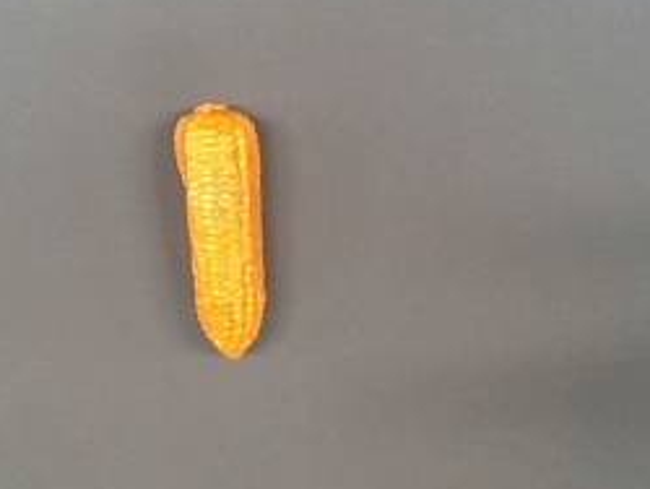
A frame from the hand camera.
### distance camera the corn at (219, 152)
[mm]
That's 502 mm.

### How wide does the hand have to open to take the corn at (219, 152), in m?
About 0.037 m.

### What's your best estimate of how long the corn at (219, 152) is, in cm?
13.4 cm.

